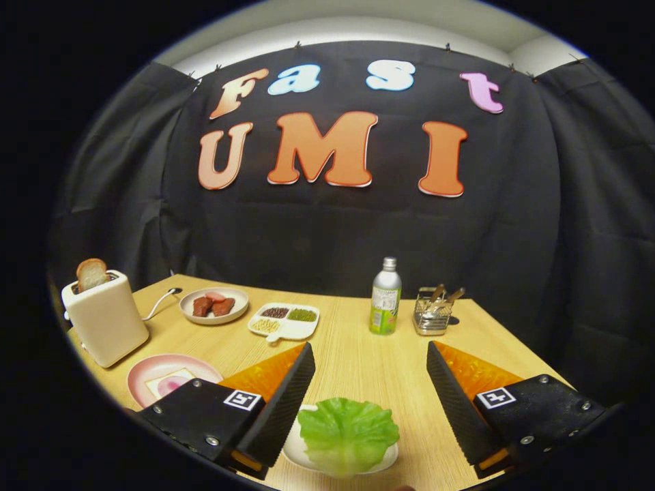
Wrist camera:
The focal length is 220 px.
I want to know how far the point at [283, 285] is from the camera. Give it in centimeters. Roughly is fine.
Approximately 83 centimeters.

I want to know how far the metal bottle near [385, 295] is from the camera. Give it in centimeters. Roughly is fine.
Approximately 43 centimeters.

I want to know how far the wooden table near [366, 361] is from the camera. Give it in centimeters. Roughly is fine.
Approximately 35 centimeters.

